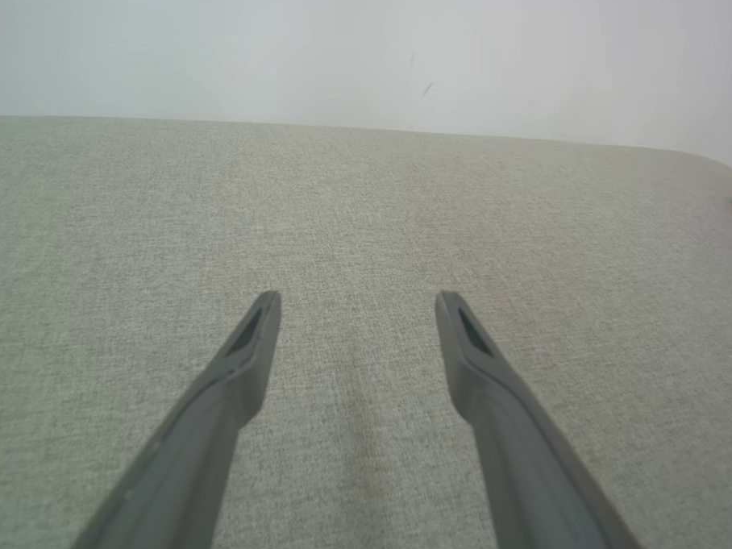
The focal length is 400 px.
1. the camera and pixel (488,363) less than 2 in apart?
no
2. In terms of depth, which comes first from the camera: pixel (655,255) or pixel (118,315)?
pixel (118,315)
3. Depth comparison between pixel (657,275) and pixel (178,386): which is farther?
pixel (657,275)
4. How far is pixel (657,275) located from pixel (655,255) (inches)?
1.0
5. Depth reading at pixel (122,131) (inches)?
11.1
6. Are the camera and pixel (418,196) separated by more than 30 in?
no
